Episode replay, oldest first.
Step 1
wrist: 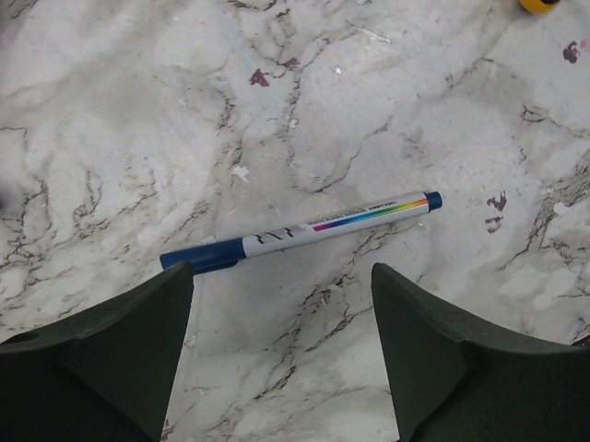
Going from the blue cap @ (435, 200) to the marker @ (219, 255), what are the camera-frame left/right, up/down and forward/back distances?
left 10.9 cm, then down 2.8 cm, then back 0.0 cm

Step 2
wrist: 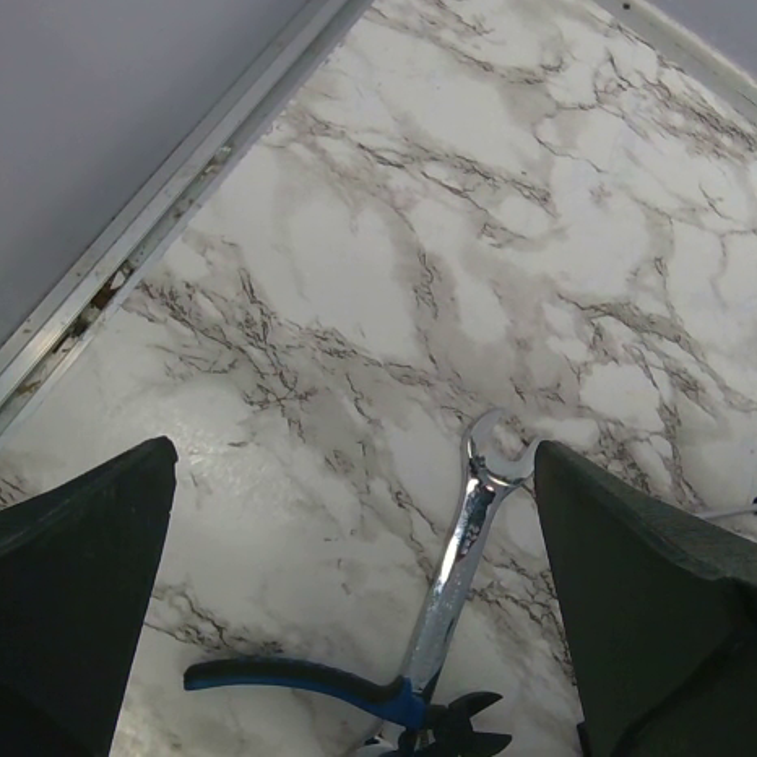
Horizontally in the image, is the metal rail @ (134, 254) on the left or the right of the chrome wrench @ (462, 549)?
left

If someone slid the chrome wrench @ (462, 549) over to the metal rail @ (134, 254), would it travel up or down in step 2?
up

